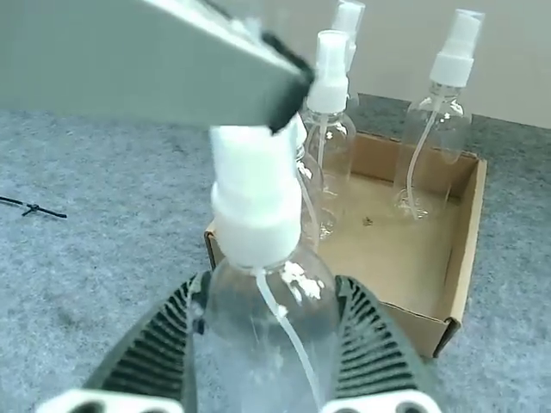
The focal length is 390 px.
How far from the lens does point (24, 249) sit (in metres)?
0.290

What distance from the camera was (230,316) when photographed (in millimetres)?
109

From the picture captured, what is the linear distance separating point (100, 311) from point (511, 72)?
41.8 cm

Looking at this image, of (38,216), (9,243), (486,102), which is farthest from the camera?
(486,102)

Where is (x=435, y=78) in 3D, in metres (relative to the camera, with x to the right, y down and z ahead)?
(0.093, -0.079, 0.241)

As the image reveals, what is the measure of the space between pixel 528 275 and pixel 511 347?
0.061 meters

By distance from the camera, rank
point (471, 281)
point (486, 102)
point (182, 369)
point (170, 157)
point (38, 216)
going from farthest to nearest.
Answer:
point (486, 102) → point (170, 157) → point (38, 216) → point (471, 281) → point (182, 369)

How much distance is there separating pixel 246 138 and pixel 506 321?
228mm

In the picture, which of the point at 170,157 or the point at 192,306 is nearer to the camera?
the point at 192,306

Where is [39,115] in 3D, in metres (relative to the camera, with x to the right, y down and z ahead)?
(-0.282, -0.105, 0.446)

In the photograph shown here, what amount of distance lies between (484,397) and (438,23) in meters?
0.341

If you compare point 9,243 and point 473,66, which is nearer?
point 9,243

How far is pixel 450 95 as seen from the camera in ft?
0.792

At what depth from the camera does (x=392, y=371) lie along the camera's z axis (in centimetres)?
8.3

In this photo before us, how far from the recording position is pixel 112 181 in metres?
0.351

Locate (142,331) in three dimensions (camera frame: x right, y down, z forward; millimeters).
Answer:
(-34, 29, 92)

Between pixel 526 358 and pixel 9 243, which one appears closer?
pixel 526 358

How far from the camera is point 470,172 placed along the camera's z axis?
0.981 ft

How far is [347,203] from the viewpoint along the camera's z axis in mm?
319

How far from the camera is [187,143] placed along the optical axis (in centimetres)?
39.5

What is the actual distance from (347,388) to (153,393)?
40 mm

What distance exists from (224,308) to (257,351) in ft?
0.052

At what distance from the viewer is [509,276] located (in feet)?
0.858
